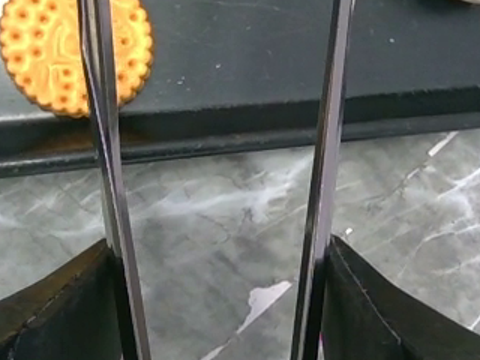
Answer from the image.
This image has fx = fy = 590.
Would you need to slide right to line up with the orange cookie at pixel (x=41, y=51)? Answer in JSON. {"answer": false}
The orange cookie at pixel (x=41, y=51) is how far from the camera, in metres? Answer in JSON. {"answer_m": 0.184}
